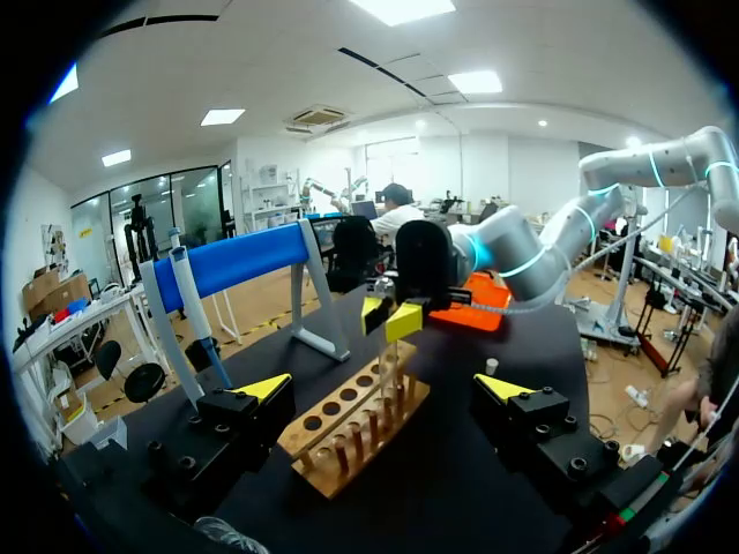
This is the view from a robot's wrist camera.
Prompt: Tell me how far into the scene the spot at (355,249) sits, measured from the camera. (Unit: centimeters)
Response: 161.7 cm

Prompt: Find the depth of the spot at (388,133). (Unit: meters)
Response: 4.714 m

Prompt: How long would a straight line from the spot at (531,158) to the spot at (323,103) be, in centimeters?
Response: 400.5 cm

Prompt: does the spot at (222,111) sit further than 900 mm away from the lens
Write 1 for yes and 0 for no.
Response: 1

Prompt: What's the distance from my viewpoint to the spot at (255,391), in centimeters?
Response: 8.0 cm

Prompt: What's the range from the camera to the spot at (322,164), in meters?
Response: 5.187 m

